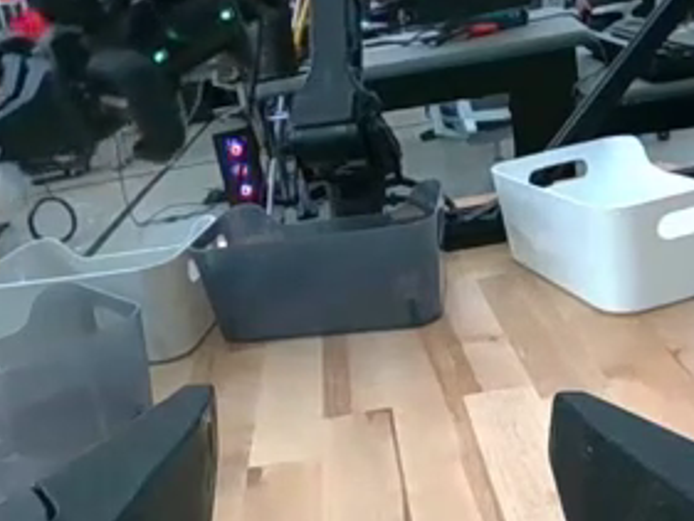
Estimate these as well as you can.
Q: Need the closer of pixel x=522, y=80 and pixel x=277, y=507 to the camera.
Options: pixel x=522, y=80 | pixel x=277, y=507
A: pixel x=277, y=507
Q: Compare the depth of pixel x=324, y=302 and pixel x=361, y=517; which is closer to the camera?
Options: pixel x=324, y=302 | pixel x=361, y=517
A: pixel x=361, y=517
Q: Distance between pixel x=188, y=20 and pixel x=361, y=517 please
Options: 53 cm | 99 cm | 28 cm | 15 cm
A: 28 cm
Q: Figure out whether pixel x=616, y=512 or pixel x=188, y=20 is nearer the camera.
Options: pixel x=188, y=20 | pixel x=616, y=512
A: pixel x=616, y=512
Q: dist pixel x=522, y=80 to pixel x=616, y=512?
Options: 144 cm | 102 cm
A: 102 cm
